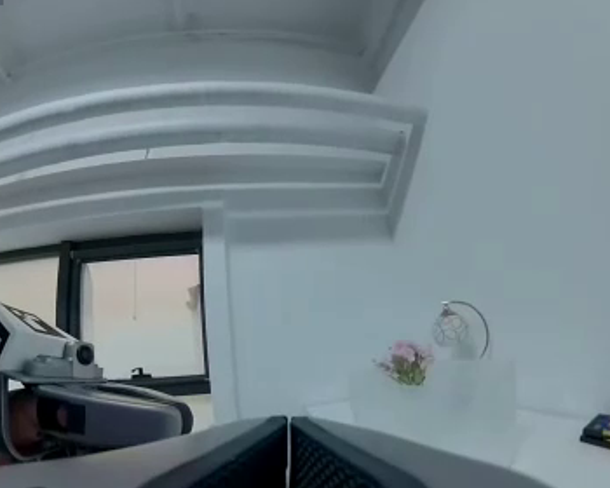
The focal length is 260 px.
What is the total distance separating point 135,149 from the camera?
1.073 meters

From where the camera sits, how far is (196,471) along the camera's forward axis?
4.7cm

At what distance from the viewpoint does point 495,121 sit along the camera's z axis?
80.7cm

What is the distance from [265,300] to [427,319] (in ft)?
2.601

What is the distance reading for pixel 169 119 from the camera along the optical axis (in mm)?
1041

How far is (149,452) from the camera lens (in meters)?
0.051

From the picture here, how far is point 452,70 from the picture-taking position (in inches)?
38.04

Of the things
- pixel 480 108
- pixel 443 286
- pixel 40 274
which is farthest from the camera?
pixel 40 274

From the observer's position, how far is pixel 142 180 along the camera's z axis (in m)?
1.302

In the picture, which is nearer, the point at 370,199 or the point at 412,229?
the point at 412,229

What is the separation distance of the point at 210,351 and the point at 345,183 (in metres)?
1.181

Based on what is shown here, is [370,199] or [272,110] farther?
[370,199]

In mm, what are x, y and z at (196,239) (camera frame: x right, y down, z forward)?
(-651, -39, 1513)

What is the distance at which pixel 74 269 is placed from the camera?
129.1cm

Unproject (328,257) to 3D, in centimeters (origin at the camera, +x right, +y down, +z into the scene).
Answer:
(12.4, 6.7, 138.8)

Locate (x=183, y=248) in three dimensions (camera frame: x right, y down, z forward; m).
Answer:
(-0.716, 0.010, 1.474)

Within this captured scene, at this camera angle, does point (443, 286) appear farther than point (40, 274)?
No

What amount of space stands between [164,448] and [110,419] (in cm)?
9.9

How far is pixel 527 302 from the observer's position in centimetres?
70.1

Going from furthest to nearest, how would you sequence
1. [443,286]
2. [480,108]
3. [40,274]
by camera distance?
[40,274] > [443,286] > [480,108]

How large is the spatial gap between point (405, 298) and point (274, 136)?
105.6 centimetres

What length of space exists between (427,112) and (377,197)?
1.876ft

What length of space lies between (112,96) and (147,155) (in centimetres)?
38.8
